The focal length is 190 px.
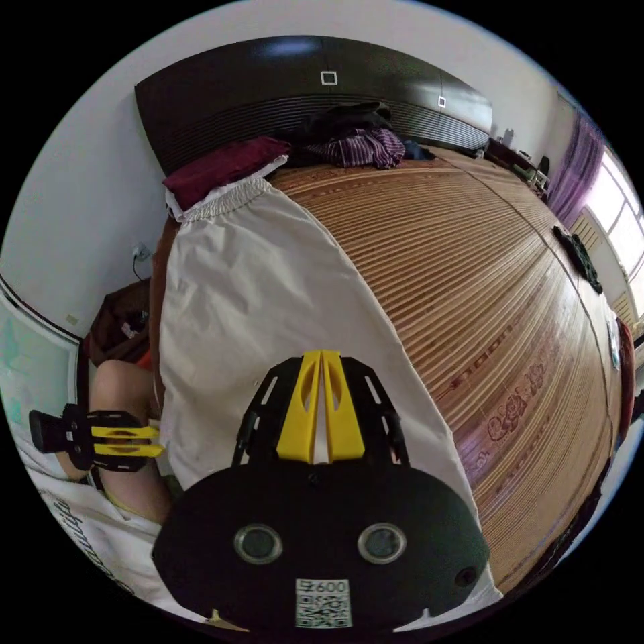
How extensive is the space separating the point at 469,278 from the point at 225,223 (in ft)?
2.608

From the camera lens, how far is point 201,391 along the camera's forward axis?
1.172ft

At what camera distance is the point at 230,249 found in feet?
1.516

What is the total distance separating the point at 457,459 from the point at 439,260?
0.549 meters

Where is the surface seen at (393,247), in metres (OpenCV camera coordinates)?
(0.235, -0.260, 0.534)

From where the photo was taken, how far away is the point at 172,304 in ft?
1.401

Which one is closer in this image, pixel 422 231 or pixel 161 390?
pixel 161 390

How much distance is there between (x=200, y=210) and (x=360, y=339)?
2.251ft

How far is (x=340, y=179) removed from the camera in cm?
70.9

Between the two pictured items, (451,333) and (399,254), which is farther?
(399,254)

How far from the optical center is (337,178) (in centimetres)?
71.6

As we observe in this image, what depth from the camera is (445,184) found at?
0.712 meters

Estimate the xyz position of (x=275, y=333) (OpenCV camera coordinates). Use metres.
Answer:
(-0.089, 0.004, 0.391)

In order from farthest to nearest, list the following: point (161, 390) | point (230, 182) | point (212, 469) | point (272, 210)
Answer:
point (230, 182) → point (272, 210) → point (161, 390) → point (212, 469)

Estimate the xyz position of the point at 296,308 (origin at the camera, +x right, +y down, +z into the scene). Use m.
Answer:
(-0.045, -0.048, 0.399)

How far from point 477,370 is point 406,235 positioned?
18.59 inches

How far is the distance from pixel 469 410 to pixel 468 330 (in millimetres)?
213

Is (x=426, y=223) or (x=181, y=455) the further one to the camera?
(x=426, y=223)

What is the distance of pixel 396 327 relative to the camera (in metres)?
0.434

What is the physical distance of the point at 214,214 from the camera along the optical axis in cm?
51.2

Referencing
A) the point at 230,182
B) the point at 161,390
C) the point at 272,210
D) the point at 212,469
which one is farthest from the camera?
the point at 230,182

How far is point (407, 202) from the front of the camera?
0.631 m

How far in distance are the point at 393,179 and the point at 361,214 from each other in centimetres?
40.2
